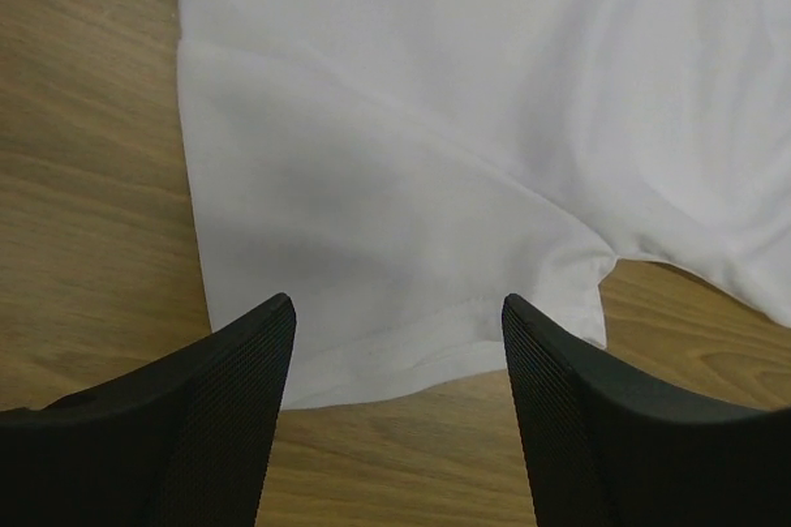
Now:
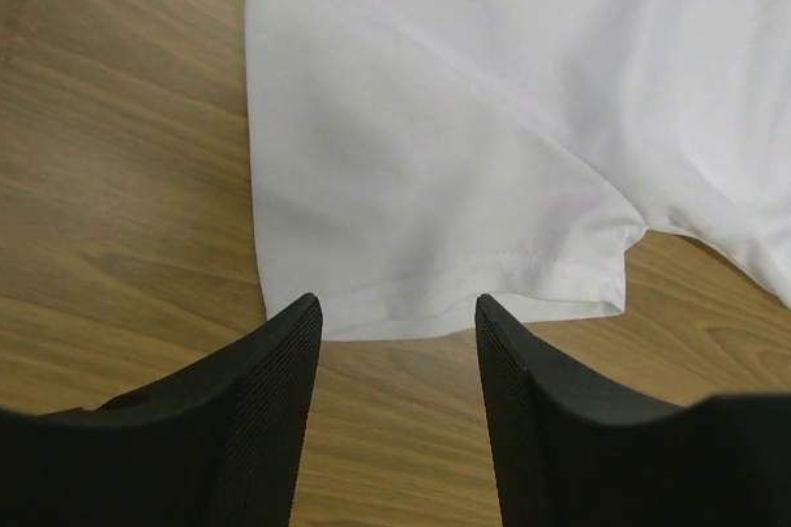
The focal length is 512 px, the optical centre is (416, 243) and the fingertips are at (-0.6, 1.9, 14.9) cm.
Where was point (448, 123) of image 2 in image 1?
[400, 169]
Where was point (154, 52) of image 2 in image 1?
[98, 143]
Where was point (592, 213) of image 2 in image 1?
[559, 248]
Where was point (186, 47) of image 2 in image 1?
[131, 134]
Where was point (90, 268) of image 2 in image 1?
[45, 371]
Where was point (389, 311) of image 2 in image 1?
[358, 371]
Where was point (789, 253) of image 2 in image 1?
[767, 268]
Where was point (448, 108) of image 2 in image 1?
[398, 156]
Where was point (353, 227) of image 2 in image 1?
[311, 284]
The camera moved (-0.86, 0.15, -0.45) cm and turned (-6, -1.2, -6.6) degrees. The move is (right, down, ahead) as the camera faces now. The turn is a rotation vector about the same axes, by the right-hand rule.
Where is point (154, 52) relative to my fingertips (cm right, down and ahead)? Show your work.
Match in image 1: (98, 143)
Lens distortion: small
Corrected for the turn = (98, 143) rotated by (6, 1.2, 6.6) degrees = (120, 51)
Shift in x = 120 − 154 = -34 px
Pixels from centre = 120 − 416 = -296 px
Depth = (focal length × move right − pixels from centre × move ahead) ÷ shift = (512 × (-0.86) − (-296) × (-0.45)) ÷ (-34) = (-440.32 − 133.2) ÷ (-34) = -573.52 ÷ (-34) = 16.9 cm
Right of the camera ≈ -8.8 cm
Down from the camera ≈ -6.4 cm
From the fingertips = (right, down, depth) − fingertips = (-8.8, -6.4, 16.9) − (-0.6, 1.9, 14.9) = (-8.2, -8.3, 2.0) cm
Between the fingers? no
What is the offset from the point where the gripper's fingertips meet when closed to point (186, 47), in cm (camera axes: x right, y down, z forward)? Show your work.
Match in image 1: (131, 134)
Lens distortion: small
Corrected for the turn = (131, 134) rotated by (6, 1.2, 6.6) degrees = (154, 46)
Shift in x = 154 − 186 = -32 px
Pixels from centre = 154 − 416 = -262 px
Depth = (focal length × move right − pixels from centre × move ahead) ÷ shift = (512 × (-0.86) − (-262) × (-0.45)) ÷ (-32) = (-440.32 − 117.9) ÷ (-32) = -558.22 ÷ (-32) = 17.4 cm
Right of the camera = (x − centre x) × depth ÷ focal length = (186 − 416) × 17.4 ÷ 512 = -7.8 cm
Down from the camera = (y − centre y) × depth ÷ focal length = (47 − 243) × 17.4 ÷ 512 = -6.7 cm
From the fingertips = (right, down, depth) − fingertips = (-7.8, -6.7, 17.4) − (-0.6, 1.9, 14.9) = (-7.2, -8.6, 2.5) cm
Between the fingers? no
